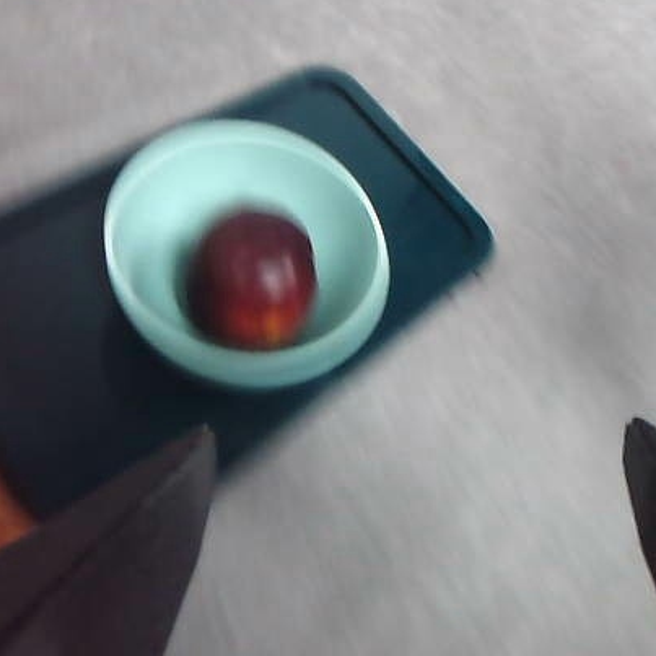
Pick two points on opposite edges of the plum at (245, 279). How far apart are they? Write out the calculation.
Physical span ~ 5.4 cm
Endpoints: (192, 276), (315, 285)
Span in the image = sqrt((315 - 192)**2 + (285 - 276)**2) = 123 px
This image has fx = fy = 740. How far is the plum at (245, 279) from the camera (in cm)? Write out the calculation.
Depth = focal length * physical span / span in the image = 740 * 5.4 / 123 = 32.5 cm
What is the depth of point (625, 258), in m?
0.478
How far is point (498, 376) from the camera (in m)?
0.403
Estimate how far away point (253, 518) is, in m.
0.327
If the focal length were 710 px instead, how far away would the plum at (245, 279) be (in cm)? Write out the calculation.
Depth = focal length * physical span / span in the image = 710 * 5.4 / 123 = 31.2 cm
